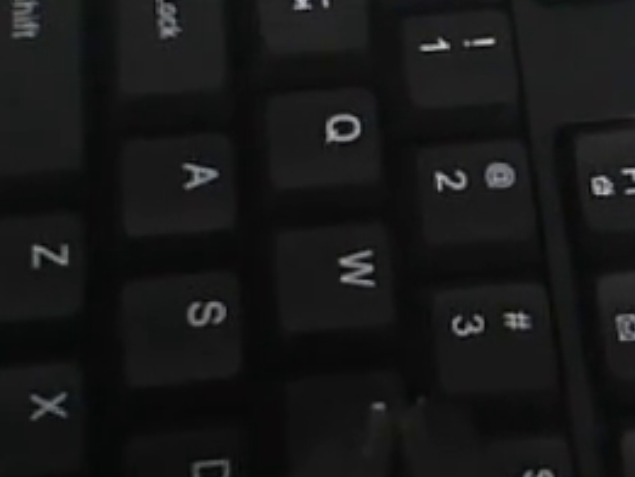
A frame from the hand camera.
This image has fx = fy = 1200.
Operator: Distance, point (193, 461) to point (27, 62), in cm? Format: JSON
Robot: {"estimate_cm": 5.8}
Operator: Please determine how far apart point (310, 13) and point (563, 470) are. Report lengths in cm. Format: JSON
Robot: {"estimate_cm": 6.9}
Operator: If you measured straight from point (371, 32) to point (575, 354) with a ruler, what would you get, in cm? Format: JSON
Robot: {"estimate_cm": 5.1}
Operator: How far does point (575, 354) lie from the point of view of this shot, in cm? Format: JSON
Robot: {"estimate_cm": 14.9}
